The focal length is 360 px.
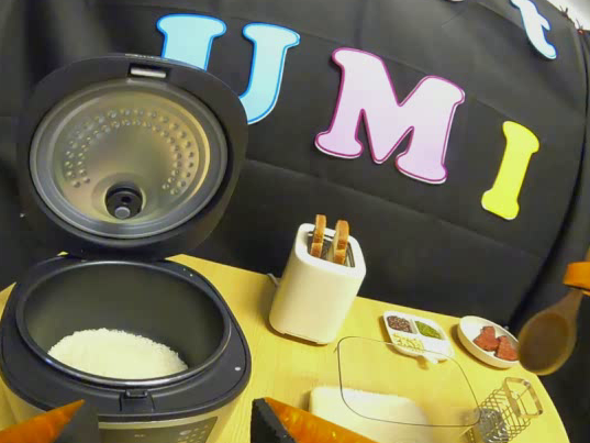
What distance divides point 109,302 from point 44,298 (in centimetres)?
8.8

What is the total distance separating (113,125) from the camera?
0.296 meters

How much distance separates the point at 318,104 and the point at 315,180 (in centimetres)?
19.9

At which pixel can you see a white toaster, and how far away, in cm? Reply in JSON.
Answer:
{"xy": [316, 288], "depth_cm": 54.8}

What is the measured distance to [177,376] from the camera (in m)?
0.230

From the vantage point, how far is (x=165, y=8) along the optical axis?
67.3 centimetres

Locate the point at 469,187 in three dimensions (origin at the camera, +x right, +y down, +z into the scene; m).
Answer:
(0.471, -0.105, 0.844)

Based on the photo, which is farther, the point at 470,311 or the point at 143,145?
the point at 470,311

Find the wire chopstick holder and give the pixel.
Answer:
(504, 398)

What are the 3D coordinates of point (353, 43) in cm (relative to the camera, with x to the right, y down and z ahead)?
(17.7, -47.3, 74.3)

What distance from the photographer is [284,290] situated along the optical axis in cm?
57.7

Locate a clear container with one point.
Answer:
[400, 388]

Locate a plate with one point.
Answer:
(486, 340)

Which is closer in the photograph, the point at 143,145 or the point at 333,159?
the point at 143,145

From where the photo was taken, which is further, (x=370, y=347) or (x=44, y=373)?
(x=370, y=347)

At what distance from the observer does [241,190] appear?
805mm

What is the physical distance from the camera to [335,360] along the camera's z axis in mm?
558

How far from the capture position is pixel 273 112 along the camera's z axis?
768 mm

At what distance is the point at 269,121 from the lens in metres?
0.773

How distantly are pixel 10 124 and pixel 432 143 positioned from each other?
1.068 meters

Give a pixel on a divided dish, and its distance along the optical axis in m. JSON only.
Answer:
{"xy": [414, 332], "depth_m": 0.700}

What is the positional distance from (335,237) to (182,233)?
11.47 inches
